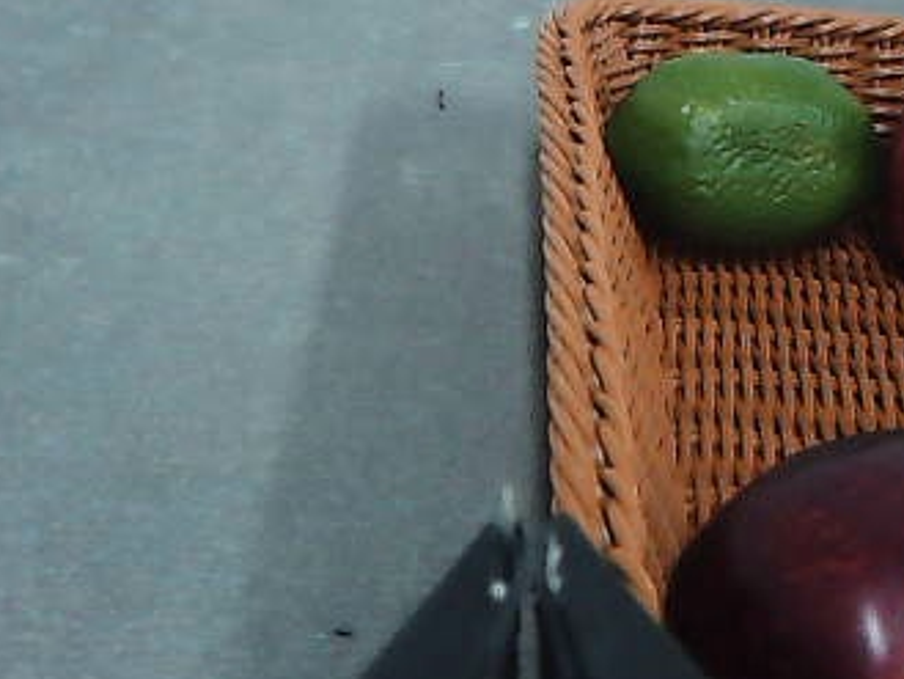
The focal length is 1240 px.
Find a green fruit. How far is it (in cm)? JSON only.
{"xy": [740, 149], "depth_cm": 34.3}
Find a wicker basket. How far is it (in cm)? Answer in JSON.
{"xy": [699, 369], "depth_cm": 32.8}
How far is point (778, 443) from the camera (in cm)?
30.5
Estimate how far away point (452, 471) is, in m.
0.30
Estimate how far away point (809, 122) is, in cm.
34.9
